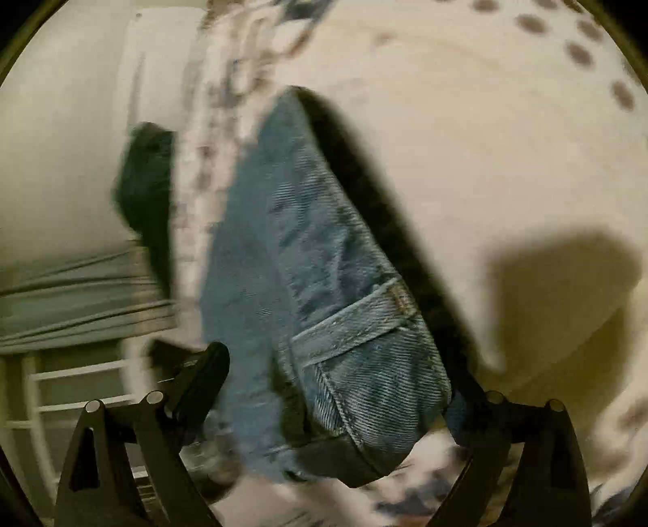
Identify whichever of the spot at (467, 384) and the spot at (135, 283) lies farther from the camera. Answer: the spot at (135, 283)
Identify whichever of the spot at (402, 442) and the spot at (163, 240) lies farther from the camera. Answer: the spot at (163, 240)
Identify whichever of the spot at (226, 78) and the spot at (393, 217) lies farther from the camera. Answer: the spot at (226, 78)
Guess how far the spot at (409, 338) is from the lens. Report lengths in centimetres. Answer: 7 centimetres
Report the point-to-point distance between the spot at (135, 283) and the spot at (467, 384). Report lengths in centimetres. Answer: 230 centimetres
